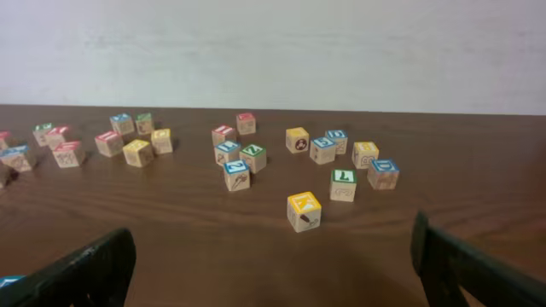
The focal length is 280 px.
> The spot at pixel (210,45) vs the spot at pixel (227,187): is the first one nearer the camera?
no
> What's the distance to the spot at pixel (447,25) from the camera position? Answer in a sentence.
The distance from the camera to the spot at pixel (447,25) is 0.505 m.
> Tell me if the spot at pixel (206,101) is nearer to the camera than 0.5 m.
no
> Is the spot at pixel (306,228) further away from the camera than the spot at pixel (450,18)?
no
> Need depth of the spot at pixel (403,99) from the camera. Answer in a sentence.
The spot at pixel (403,99) sits 0.583 m from the camera.
